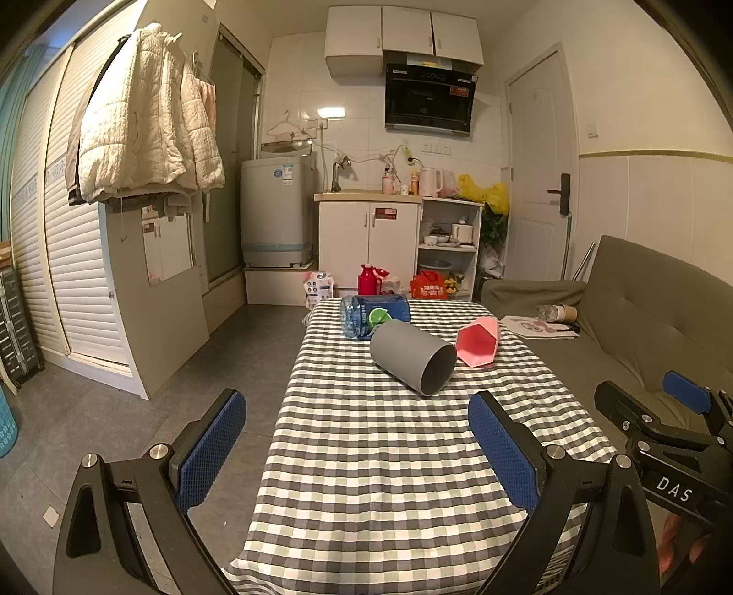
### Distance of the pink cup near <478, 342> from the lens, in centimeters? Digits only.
39.9

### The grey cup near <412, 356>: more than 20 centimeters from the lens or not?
Yes.

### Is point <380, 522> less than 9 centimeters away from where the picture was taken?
No.

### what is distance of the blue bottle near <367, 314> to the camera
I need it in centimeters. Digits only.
45.4

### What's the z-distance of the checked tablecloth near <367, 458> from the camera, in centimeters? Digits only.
24.5

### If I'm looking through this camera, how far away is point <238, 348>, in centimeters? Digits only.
144.0

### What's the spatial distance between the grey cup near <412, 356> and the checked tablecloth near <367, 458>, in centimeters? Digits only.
13.1

